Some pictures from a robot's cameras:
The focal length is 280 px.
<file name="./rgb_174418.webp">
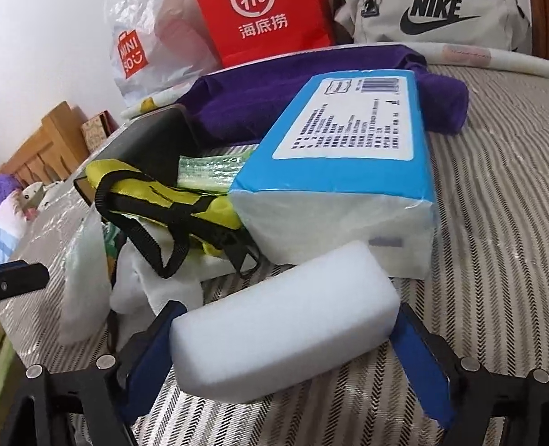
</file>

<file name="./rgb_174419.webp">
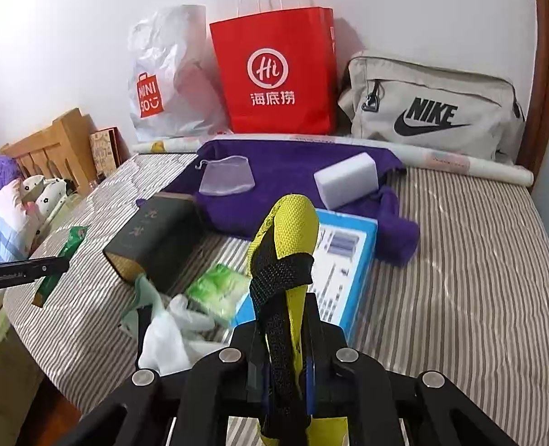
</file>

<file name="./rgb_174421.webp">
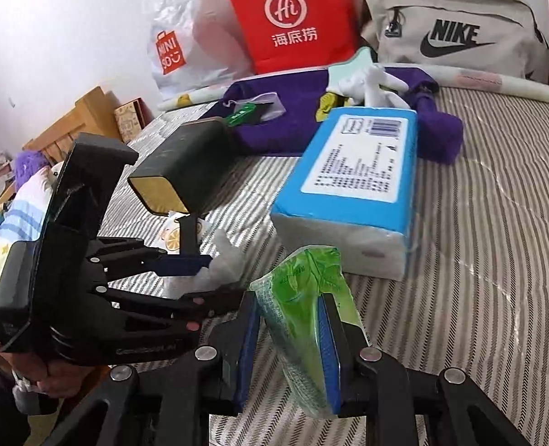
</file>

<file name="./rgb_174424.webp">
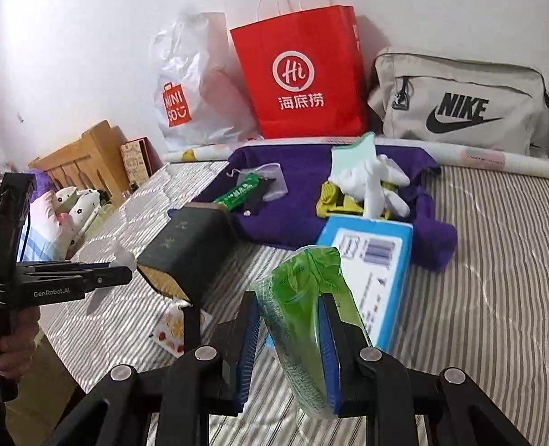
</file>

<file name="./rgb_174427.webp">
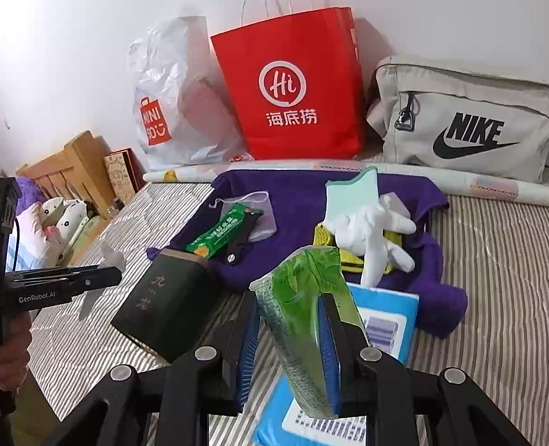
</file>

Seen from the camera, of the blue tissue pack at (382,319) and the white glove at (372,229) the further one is the white glove.
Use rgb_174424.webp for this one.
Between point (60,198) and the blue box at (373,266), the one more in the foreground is the blue box at (373,266).
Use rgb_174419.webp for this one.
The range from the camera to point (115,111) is 830 mm.
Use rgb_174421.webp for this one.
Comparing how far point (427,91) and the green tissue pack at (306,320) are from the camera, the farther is point (427,91).
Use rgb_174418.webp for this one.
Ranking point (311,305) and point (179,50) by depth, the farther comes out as point (179,50).
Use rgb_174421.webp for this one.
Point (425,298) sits 170 mm from the camera.
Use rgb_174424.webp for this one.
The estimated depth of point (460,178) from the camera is 373 mm.
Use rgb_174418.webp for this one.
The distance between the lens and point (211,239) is 133 mm.
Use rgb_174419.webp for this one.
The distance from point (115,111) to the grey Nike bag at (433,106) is 967 mm.
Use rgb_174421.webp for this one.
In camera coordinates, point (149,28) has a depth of 508 mm.
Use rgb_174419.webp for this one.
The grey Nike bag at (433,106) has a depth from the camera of 401 mm.
